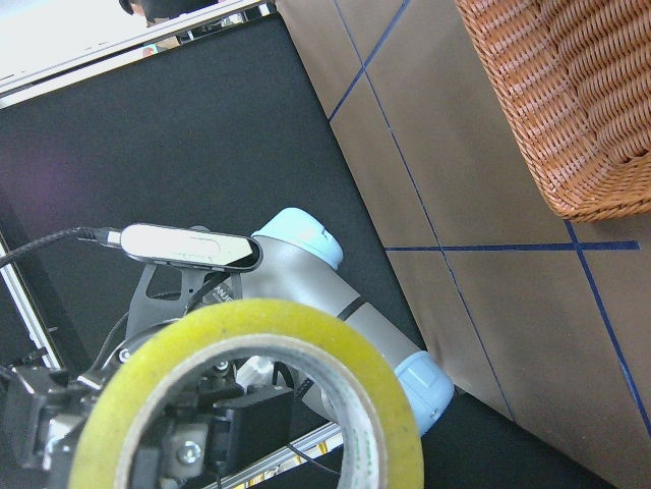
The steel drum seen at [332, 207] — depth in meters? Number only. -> Not in view.
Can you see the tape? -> Yes.
